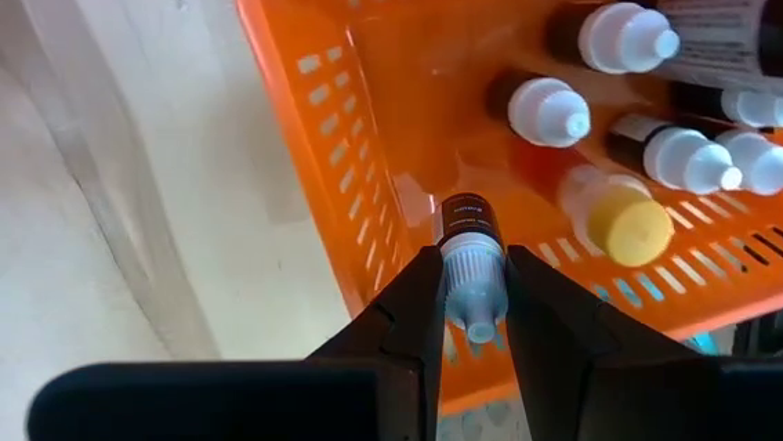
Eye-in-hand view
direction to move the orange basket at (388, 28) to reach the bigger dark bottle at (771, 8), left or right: right
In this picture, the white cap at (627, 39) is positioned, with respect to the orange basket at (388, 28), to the right.
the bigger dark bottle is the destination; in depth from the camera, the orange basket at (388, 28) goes closer
